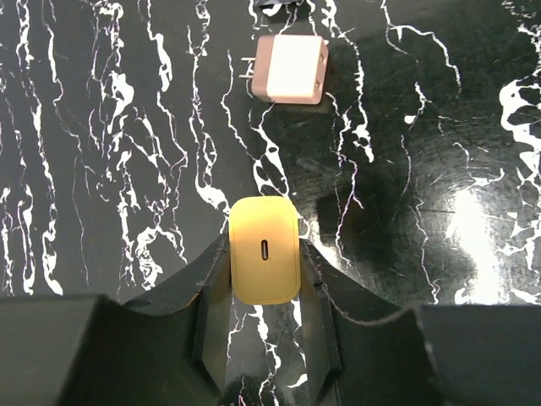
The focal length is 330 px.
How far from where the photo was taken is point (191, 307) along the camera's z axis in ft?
0.235

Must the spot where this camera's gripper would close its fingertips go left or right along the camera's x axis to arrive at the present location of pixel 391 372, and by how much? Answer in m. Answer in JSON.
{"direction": "right", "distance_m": 0.020}

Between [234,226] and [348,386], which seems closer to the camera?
[348,386]

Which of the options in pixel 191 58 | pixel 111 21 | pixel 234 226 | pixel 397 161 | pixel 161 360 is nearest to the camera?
pixel 161 360

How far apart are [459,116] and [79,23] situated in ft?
1.179

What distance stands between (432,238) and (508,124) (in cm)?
8.0

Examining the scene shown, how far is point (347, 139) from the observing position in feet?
0.749

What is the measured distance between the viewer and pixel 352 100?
0.744 feet

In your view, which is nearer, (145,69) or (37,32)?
(145,69)

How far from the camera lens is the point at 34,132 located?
1.178 ft

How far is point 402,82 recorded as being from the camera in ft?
0.702

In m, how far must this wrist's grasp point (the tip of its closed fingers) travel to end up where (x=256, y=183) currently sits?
0.113

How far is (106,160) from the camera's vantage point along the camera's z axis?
1.042 ft

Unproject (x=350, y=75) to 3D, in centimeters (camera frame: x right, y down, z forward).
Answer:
(5.4, -9.0, 22.7)

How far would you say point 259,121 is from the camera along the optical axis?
25.4 cm

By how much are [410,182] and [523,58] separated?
93 mm

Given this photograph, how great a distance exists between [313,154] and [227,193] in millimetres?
76

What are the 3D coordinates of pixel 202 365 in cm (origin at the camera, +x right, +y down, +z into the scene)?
(-1.7, 3.8, 7.8)

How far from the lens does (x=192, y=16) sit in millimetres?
277

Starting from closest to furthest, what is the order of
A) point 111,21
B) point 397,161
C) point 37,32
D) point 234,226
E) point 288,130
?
point 234,226
point 397,161
point 288,130
point 111,21
point 37,32

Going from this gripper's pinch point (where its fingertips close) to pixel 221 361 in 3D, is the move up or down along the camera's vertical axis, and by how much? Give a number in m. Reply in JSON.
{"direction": "down", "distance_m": 0.034}

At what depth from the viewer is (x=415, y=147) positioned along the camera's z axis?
0.212m

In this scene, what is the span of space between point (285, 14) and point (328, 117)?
87mm

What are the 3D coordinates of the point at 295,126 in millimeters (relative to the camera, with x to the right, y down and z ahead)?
(17, -59, 243)

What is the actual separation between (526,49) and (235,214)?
194 mm

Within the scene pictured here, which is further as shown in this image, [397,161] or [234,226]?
[397,161]

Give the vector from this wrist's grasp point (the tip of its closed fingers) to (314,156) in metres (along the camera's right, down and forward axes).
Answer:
(0.033, -0.055, 0.089)
